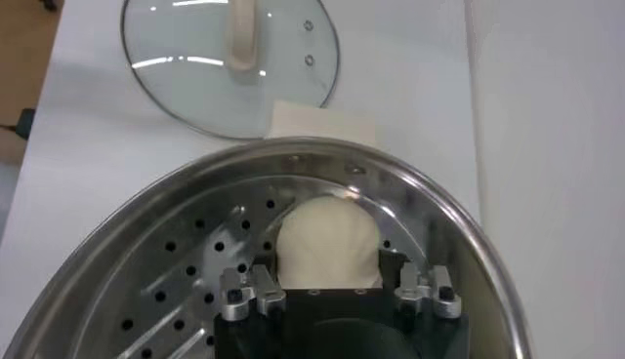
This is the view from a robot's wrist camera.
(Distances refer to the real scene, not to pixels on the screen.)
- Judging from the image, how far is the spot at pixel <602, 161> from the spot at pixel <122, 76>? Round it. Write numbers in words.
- Sixty-four centimetres.
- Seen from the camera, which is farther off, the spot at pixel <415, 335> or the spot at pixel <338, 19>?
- The spot at pixel <338, 19>.
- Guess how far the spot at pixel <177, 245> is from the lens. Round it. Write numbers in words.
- Twenty-three centimetres.
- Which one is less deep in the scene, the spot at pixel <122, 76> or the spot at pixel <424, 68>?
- The spot at pixel <122, 76>.
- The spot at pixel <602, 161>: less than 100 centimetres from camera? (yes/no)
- Yes.
